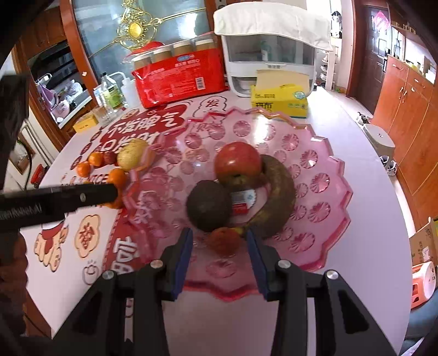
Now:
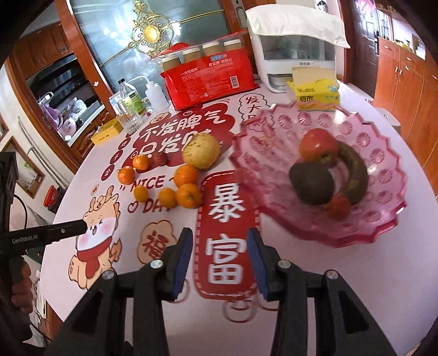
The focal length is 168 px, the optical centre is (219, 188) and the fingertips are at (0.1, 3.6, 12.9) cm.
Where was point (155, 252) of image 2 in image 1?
[85, 240]
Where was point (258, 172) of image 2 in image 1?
[162, 184]
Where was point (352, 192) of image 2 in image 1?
[255, 226]
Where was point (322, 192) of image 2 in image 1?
[214, 219]
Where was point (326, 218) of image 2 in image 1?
[206, 249]
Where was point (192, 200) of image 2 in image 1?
[115, 201]
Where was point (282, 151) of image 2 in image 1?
[205, 163]
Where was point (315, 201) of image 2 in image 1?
[206, 227]
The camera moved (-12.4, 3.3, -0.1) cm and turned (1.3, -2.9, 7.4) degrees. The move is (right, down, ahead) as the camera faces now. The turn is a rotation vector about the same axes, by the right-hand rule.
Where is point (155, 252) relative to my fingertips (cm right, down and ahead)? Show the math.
Same point in image 1: (85, 240)
Lens distortion: too large to triangulate
Depth ≈ 24.0 cm
Right of the camera ≈ -10.2 cm
Down from the camera ≈ 10.1 cm
Offset = (right, down, depth) - fingertips = (-10.2, 10.1, 24.0) - (0.1, 3.6, 12.9) = (-10.3, 6.5, 11.1) cm
Between the fingers? no
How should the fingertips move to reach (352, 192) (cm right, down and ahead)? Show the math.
Same point in image 1: (255, 226)
Lens distortion: too large to triangulate
Depth ≈ 17.2 cm
Right of the camera ≈ 17.8 cm
Down from the camera ≈ 0.5 cm
Offset = (right, down, depth) - fingertips = (17.8, 0.5, 17.2) - (0.1, 3.6, 12.9) = (17.7, -3.1, 4.3) cm
Between the fingers? no
